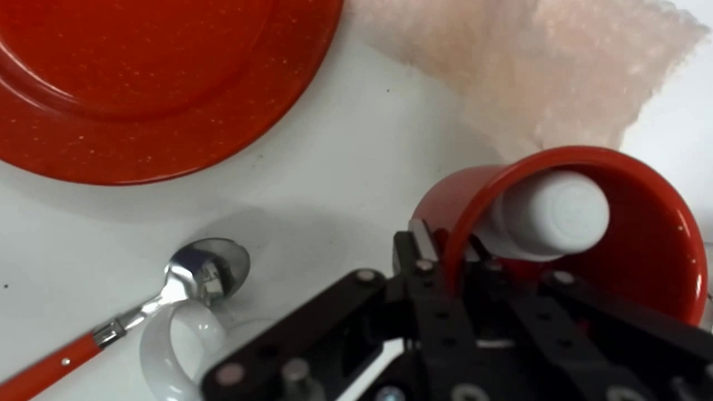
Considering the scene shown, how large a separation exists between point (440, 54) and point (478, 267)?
0.637ft

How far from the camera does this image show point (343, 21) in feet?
0.887

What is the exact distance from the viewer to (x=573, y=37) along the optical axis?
0.949 feet

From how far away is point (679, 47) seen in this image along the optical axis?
303mm

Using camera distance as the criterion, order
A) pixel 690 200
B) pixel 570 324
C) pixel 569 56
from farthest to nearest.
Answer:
pixel 690 200 → pixel 569 56 → pixel 570 324

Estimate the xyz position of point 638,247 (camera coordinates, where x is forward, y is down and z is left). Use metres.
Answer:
(0.162, 0.018, -0.111)

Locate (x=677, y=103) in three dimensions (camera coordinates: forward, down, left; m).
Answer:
(0.309, -0.074, -0.242)

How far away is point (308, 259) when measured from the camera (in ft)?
0.917

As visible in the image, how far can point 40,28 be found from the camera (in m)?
0.241

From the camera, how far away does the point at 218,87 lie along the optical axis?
9.96 inches

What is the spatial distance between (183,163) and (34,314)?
0.136 meters

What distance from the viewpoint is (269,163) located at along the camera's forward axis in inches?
10.64

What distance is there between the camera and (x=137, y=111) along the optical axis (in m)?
0.250

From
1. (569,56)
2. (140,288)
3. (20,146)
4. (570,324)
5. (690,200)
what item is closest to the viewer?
(570,324)

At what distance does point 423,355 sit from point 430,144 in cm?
21.5

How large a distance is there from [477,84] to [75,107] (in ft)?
0.843

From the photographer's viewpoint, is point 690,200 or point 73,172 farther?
point 690,200

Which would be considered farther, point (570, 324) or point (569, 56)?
point (569, 56)

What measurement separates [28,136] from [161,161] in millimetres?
74

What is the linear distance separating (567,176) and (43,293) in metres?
0.297

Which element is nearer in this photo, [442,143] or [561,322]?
[561,322]

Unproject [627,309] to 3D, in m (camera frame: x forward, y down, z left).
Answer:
(0.109, 0.029, -0.072)

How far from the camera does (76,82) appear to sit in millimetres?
247
